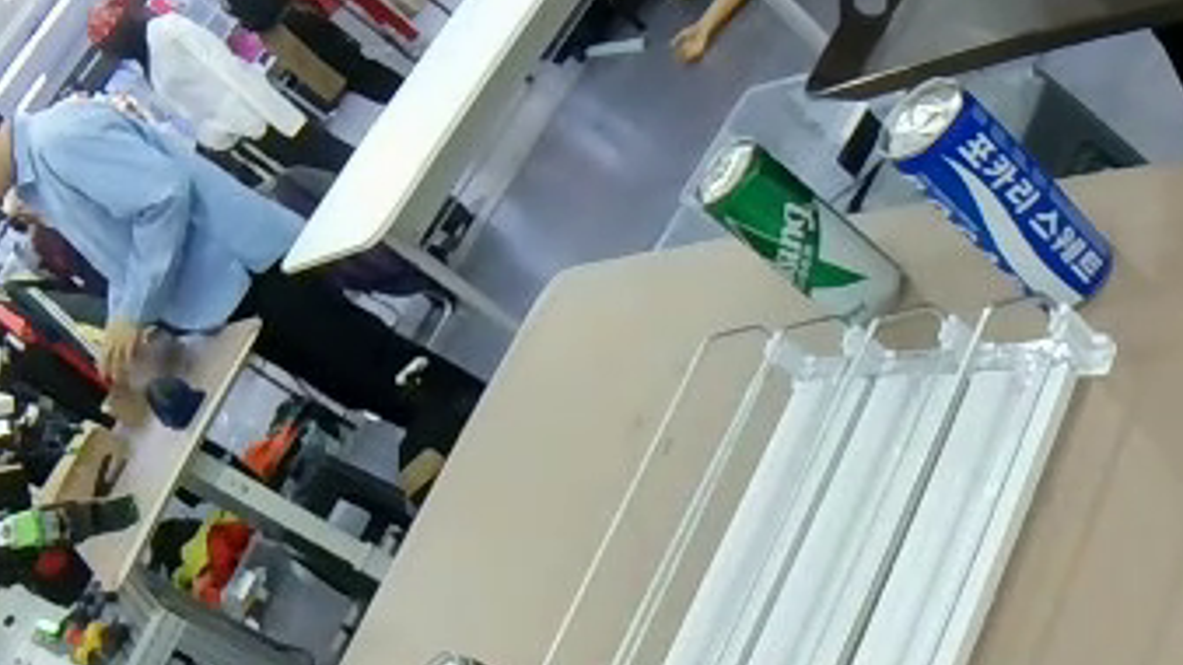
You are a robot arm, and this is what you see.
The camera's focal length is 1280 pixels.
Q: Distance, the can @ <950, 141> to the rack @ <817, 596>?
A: Around 24.2 cm, point to point.
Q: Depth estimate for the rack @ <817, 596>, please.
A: The depth is 66.5 cm.
